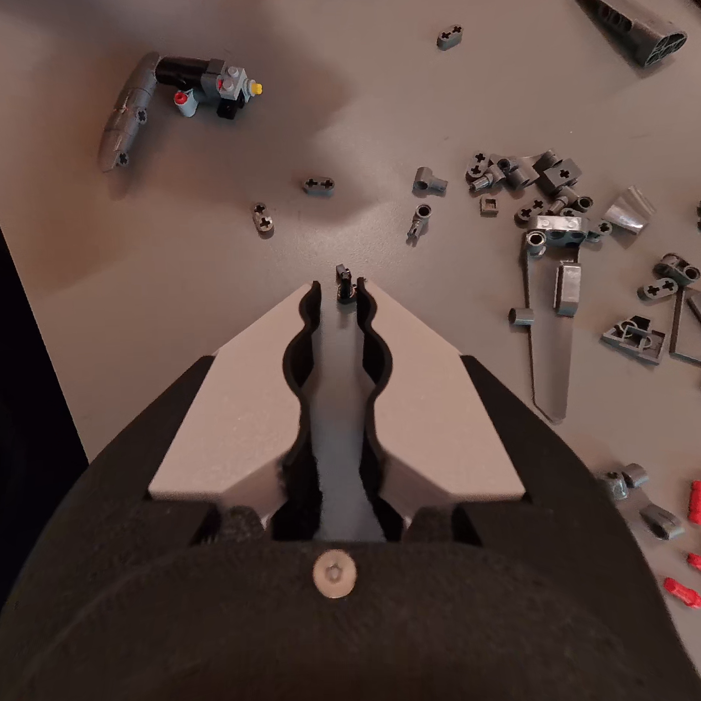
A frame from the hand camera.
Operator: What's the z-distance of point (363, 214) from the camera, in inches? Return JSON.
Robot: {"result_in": 6.7}
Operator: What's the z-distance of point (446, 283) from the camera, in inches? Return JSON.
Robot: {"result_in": 6.6}
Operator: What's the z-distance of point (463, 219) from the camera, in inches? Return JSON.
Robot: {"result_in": 6.8}
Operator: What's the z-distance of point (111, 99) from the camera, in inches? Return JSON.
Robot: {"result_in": 7.0}
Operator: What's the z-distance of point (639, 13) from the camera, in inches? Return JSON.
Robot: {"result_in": 7.2}
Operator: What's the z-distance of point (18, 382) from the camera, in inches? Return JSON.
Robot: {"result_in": 7.4}
